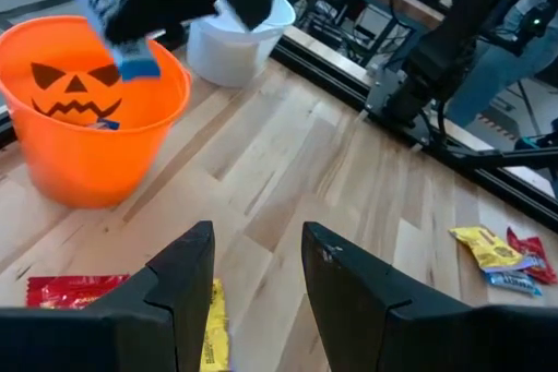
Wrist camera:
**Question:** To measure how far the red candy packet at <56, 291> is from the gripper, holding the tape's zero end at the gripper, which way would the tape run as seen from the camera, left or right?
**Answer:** left

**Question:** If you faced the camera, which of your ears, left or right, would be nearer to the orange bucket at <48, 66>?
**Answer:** right

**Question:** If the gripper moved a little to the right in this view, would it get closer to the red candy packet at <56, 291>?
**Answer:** no

